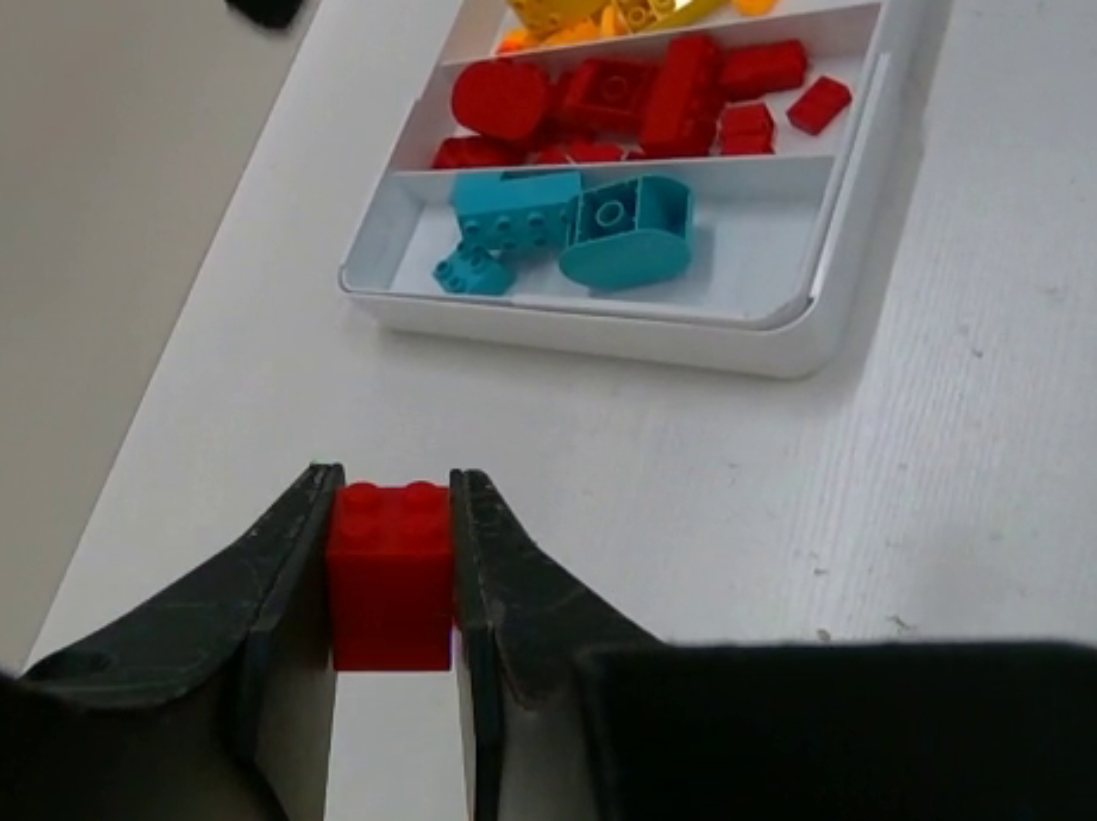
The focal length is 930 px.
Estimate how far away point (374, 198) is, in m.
0.537
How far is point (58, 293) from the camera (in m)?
0.605
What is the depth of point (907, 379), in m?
0.367
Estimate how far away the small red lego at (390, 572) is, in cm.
12.1
